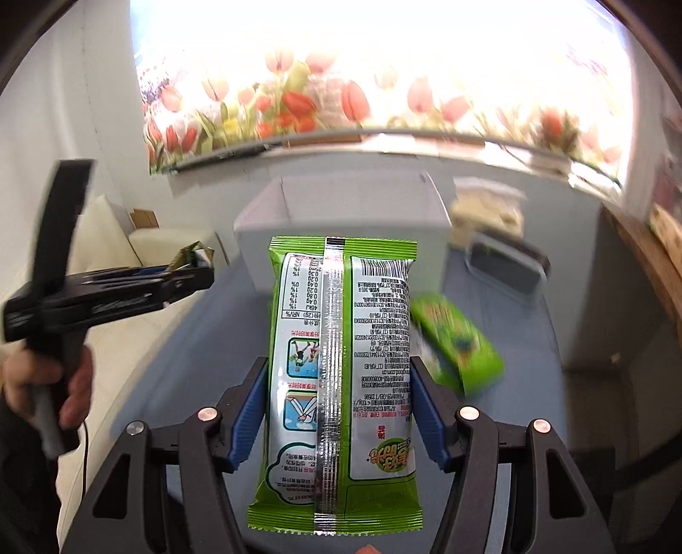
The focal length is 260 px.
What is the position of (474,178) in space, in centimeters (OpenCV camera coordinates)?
(31.8, -26.5, 49.8)

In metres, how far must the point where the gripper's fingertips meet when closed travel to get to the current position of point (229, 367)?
0.24

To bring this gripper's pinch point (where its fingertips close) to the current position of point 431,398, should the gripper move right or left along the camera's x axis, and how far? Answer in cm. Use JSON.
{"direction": "right", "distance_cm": 3.3}

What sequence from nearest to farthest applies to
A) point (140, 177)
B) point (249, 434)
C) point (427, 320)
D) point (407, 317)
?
point (249, 434) → point (407, 317) → point (427, 320) → point (140, 177)

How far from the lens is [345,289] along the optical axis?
118 mm

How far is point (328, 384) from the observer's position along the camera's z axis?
10.1cm

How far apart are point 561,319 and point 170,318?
51.86 inches

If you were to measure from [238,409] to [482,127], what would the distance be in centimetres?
63.8

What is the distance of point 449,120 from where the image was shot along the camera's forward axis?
1.433ft

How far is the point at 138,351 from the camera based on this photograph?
2.165ft

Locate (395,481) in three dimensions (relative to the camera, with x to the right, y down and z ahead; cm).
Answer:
(2.4, 7.6, 8.5)

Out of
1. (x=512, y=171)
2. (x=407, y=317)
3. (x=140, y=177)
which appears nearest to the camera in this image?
(x=407, y=317)

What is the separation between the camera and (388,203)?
476mm

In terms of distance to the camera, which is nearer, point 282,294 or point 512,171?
point 282,294

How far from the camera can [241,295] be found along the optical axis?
0.41 metres

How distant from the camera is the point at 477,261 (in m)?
0.37

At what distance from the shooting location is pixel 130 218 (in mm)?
1046

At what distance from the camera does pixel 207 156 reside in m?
0.61

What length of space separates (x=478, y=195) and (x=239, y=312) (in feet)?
1.43

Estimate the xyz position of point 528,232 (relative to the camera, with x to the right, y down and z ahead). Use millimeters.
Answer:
(486, -155, 517)

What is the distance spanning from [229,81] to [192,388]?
0.68 metres

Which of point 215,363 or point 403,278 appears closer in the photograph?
point 403,278

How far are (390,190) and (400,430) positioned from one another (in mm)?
449

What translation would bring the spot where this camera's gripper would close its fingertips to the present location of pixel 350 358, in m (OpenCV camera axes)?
(0.005, -0.010, -0.024)

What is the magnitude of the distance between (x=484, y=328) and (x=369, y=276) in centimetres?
26.8

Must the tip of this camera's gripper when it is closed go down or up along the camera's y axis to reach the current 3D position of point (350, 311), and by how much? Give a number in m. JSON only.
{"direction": "up", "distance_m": 0.029}

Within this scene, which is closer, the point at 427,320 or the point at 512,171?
the point at 427,320
